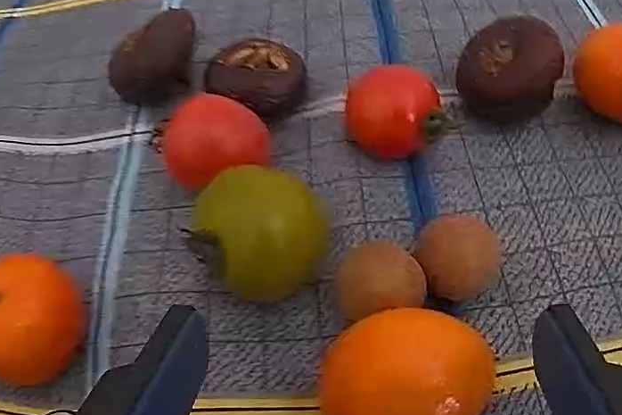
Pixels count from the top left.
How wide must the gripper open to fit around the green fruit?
About 34 millimeters, judging by the image.

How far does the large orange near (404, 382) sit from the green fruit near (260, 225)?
It comes to 53 millimeters.

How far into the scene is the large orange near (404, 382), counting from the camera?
112 millimeters, roughly.

